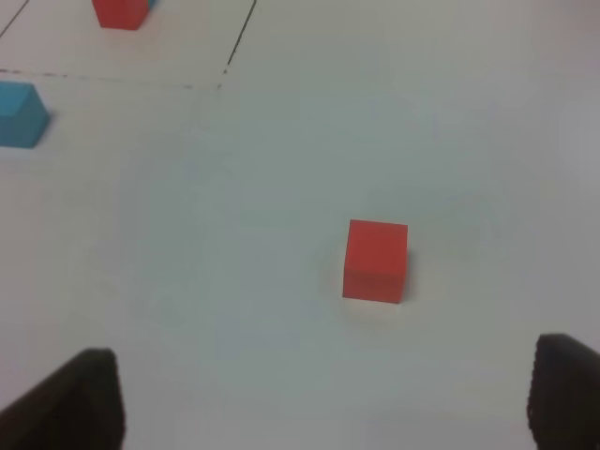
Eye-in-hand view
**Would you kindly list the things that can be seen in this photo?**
The photo shows red blocks, blue blocks, and two dark, blurry gripper tips at the bottom corners.

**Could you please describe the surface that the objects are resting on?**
They are resting on a smooth, pale, whitish-grey surface with dark seam lines near the top left.

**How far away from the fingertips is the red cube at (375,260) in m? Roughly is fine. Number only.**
0.26

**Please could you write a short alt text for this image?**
A gripper's view of a red block on a pale surface, with more red and blue blocks toward the upper left.

